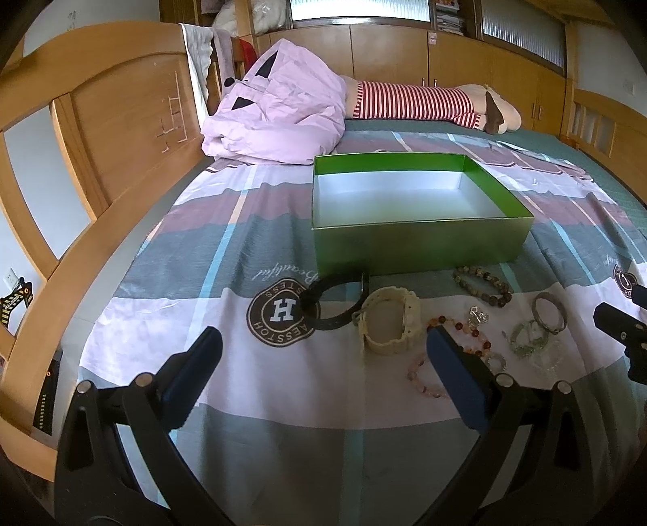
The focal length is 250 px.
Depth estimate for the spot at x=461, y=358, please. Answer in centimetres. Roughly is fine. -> Approx. 8 cm.
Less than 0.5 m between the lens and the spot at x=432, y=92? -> No.
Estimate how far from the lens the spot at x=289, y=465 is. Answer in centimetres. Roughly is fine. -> Approx. 14 cm.
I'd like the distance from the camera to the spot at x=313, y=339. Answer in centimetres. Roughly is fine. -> Approx. 23 cm.
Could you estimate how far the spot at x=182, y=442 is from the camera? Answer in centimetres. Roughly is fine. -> Approx. 15 cm.
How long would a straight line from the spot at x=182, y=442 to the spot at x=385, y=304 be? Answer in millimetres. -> Approx. 243 mm.
